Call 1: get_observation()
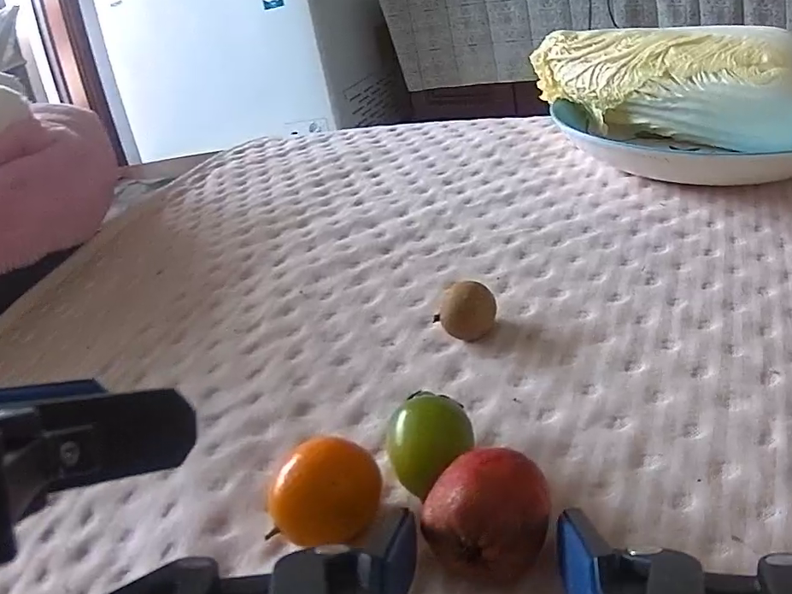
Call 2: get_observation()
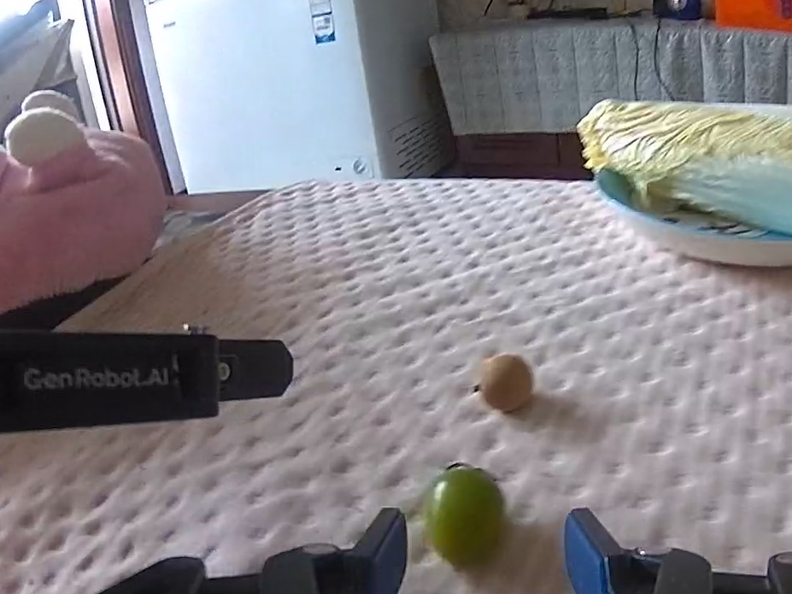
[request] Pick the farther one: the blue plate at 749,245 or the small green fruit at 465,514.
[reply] the blue plate
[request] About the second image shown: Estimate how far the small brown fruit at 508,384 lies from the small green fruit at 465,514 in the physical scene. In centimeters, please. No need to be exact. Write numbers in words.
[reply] eight centimetres
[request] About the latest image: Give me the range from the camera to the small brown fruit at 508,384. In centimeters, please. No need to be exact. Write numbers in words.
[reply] twenty-six centimetres
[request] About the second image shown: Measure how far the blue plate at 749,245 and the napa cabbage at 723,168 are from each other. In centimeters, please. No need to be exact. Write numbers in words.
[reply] seven centimetres
